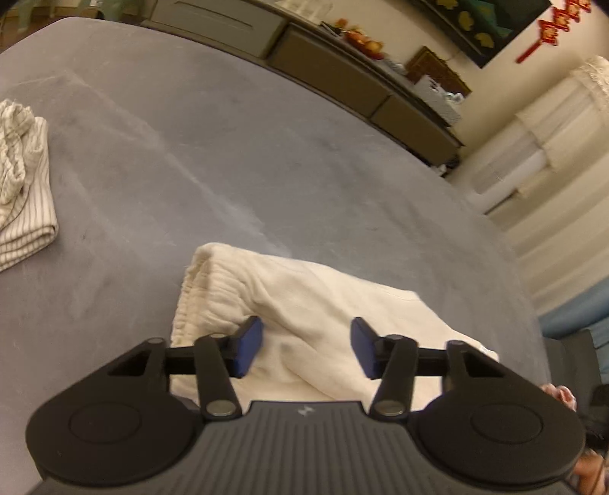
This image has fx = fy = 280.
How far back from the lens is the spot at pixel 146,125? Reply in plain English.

The camera is 20.7 cm from the spot at pixel 146,125.

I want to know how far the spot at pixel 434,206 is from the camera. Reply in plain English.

Somewhere near 45.3 cm.

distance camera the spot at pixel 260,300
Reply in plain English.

15.2 cm from the camera.

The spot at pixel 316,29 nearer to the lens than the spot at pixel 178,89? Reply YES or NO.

NO

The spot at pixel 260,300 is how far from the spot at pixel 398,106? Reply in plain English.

142.0 cm or so.

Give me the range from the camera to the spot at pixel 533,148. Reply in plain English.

The depth is 125.5 cm.

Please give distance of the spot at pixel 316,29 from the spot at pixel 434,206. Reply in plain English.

That's roughly 105.0 cm.

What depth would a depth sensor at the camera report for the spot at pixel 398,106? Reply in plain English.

122.4 cm.

